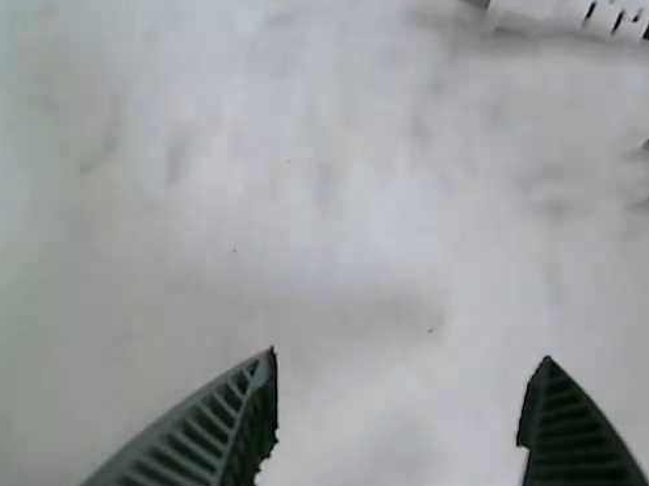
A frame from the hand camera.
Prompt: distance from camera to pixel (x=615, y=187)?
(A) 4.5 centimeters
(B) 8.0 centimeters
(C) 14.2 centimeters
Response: C

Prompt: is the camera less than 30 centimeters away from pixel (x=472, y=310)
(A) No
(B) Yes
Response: B

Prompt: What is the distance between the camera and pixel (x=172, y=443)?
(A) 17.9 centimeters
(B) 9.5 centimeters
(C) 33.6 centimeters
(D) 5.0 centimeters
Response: B

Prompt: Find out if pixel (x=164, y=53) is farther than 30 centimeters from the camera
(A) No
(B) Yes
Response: A

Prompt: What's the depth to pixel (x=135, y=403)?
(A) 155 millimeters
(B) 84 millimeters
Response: A

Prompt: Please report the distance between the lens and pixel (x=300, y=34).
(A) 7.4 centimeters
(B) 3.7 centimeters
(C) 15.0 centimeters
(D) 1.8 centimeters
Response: C

